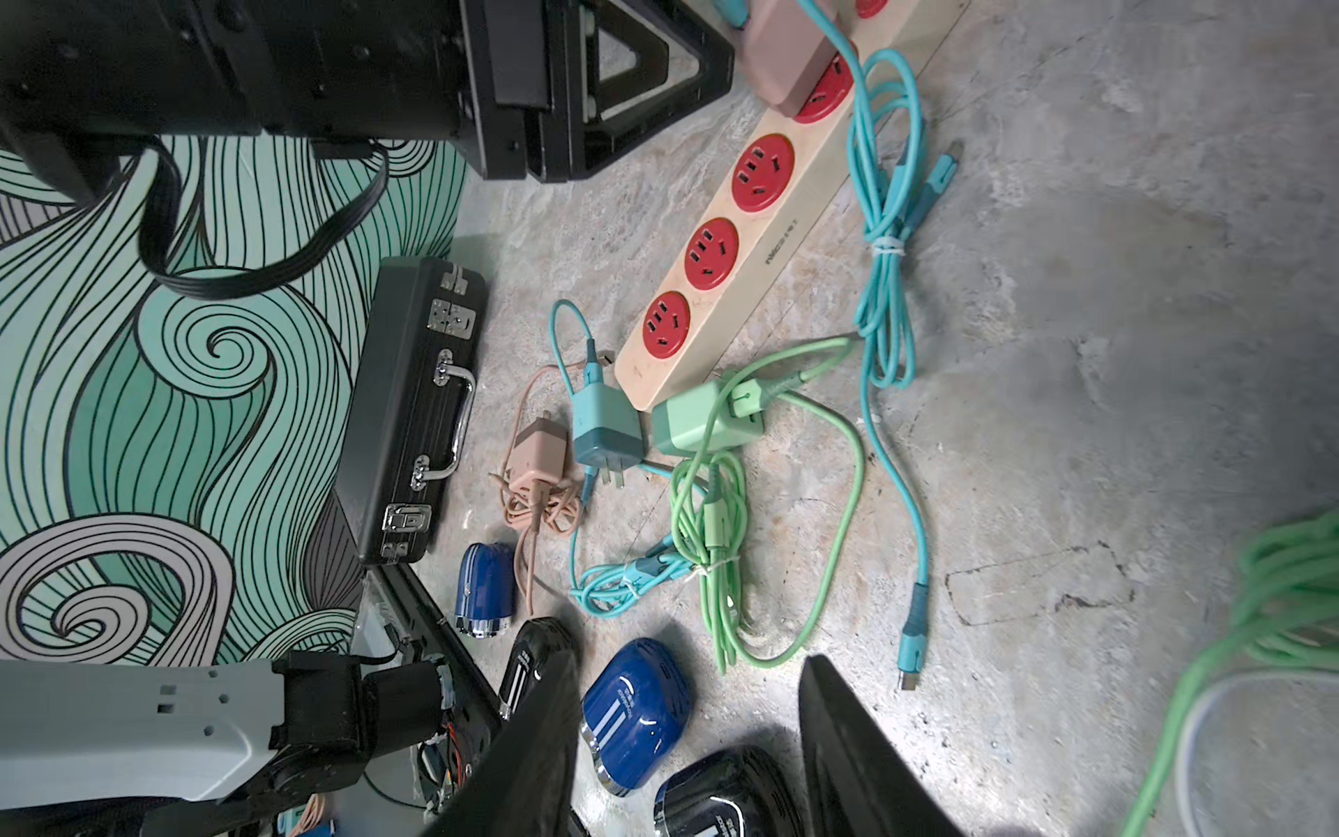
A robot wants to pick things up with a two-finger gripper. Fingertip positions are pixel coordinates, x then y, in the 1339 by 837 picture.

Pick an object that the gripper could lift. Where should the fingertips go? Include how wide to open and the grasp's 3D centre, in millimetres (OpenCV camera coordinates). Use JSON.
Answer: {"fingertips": [[637, 798], [657, 628]], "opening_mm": 88, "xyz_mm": [-19, 160, 271]}

